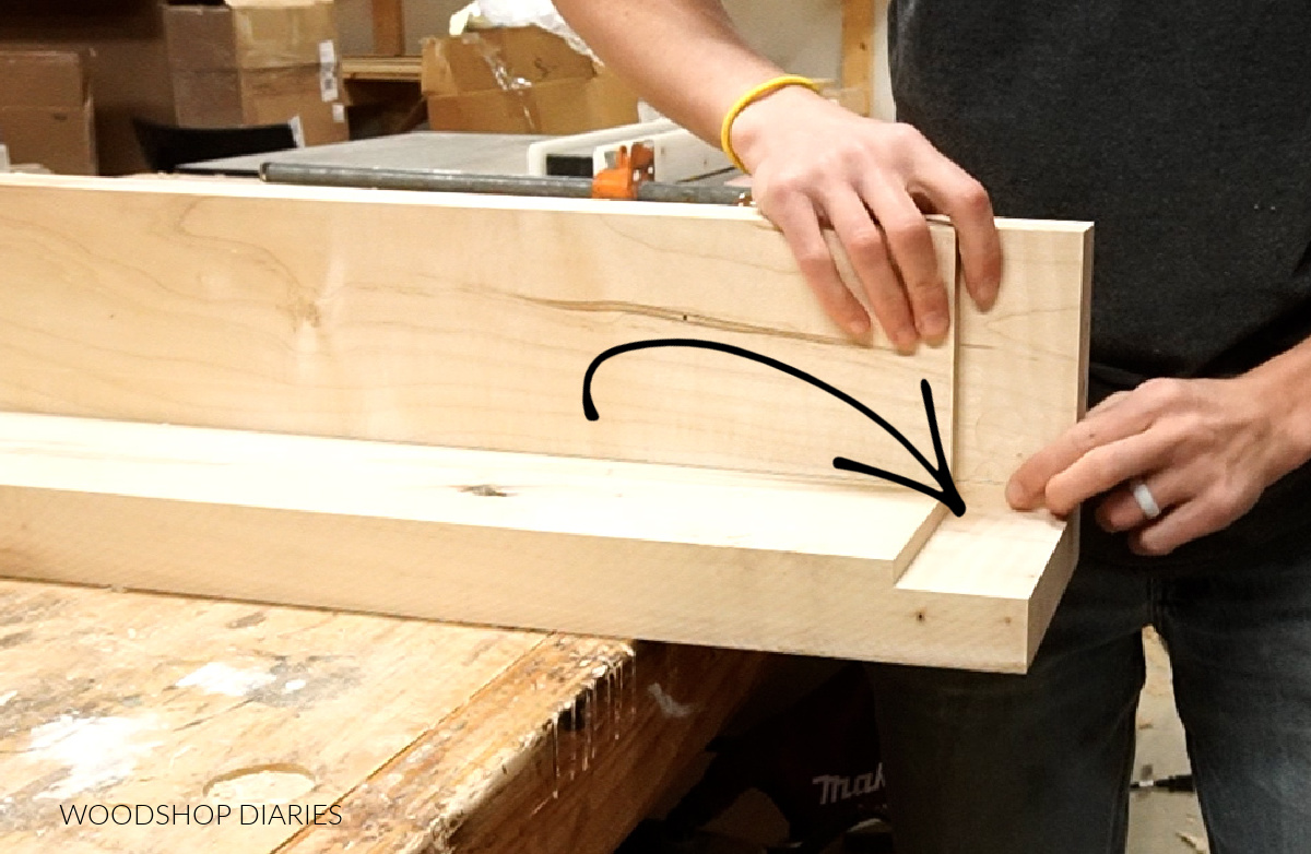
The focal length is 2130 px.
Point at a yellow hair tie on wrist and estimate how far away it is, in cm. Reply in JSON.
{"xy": [753, 99], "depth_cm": 124.0}
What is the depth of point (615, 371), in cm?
125.2
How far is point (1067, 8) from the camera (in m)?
1.258
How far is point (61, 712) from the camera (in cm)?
108.0
